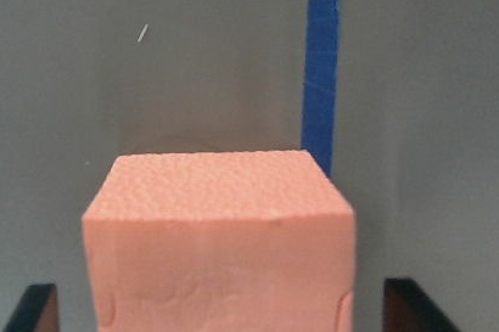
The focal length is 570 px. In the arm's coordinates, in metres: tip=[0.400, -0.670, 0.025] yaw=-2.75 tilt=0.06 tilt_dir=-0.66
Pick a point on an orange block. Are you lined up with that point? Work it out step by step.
Orange block: at (219, 253)
Where the gripper would land: (217, 297)
Gap right in the image ≈ 0.000 m
Gap up in the image ≈ 0.026 m
Image right, in the arm's axes = (cos(yaw), sin(yaw)) = (cos(-2.75), sin(-2.75)) = (-0.924, -0.382)
Image up, in the arm's axes = (-sin(yaw), cos(yaw)) = (0.382, -0.924)
Move = gap right · image right + gap up · image up = 0.000 · (-0.924, -0.382) + 0.026 · (0.382, -0.924) = (0.010, -0.024) m
New position = tip + move = (0.400, -0.670) + (0.010, -0.024) = (0.410, -0.694) m
Distance to move = √(0.010² + (-0.024)²) = 0.026 m
Lined up (within 0.02 m)? 0.026 ≥ 0.02, so no
